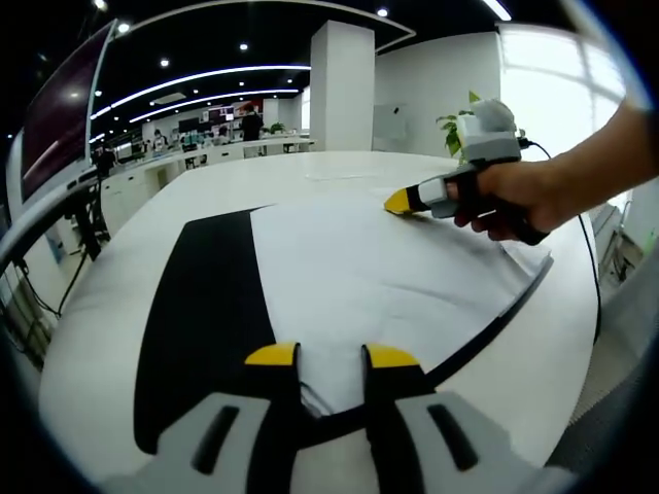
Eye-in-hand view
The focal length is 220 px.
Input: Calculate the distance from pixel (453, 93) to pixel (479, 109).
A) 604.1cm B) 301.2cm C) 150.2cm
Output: B
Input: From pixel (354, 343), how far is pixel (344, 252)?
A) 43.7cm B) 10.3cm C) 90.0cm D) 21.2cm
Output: B
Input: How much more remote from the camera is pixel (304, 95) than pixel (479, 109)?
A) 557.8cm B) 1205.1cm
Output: A
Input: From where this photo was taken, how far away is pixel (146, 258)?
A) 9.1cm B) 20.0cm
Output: B
